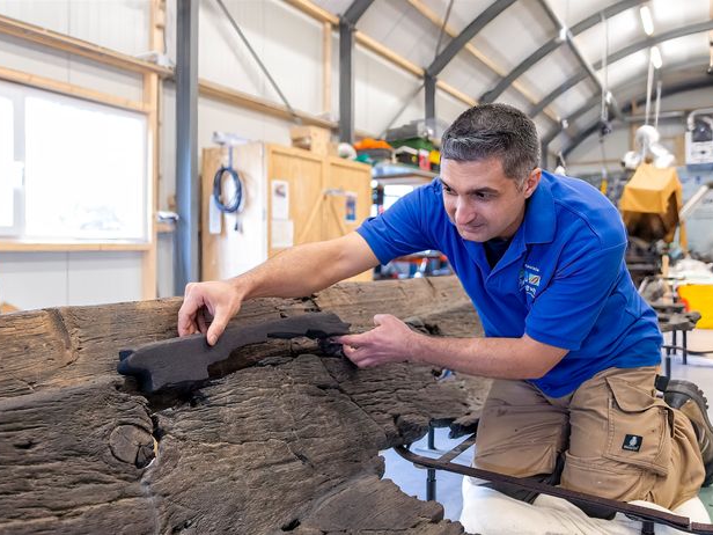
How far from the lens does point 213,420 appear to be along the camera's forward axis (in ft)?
4.57

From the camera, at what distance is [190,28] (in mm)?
4775

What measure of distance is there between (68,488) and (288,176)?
4.25 meters

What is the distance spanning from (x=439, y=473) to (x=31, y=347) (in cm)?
250

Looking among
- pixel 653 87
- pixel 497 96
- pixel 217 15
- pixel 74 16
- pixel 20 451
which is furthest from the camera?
pixel 653 87

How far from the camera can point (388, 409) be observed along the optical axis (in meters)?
1.89

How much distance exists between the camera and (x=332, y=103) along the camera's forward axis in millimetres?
7009

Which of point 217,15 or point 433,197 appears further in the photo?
point 217,15

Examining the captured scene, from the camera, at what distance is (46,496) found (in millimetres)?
1066

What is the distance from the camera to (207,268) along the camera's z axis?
520 cm

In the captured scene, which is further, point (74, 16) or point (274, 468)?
point (74, 16)

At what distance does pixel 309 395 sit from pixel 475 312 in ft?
4.37

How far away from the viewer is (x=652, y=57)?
32.1ft

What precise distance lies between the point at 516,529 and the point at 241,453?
938 millimetres

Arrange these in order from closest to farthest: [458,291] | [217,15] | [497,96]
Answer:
1. [458,291]
2. [217,15]
3. [497,96]

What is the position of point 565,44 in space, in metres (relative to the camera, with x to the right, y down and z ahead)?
(3.63, -3.87, 10.20)

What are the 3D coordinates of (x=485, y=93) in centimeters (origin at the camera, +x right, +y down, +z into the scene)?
(226, -305, 1031)

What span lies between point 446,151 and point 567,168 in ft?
49.2

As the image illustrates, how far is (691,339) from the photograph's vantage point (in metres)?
5.87

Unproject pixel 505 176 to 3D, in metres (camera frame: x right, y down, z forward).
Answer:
(0.41, -0.25, 1.64)

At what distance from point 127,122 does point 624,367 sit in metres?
4.06

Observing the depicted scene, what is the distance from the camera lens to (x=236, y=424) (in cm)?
143

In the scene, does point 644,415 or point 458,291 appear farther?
point 458,291
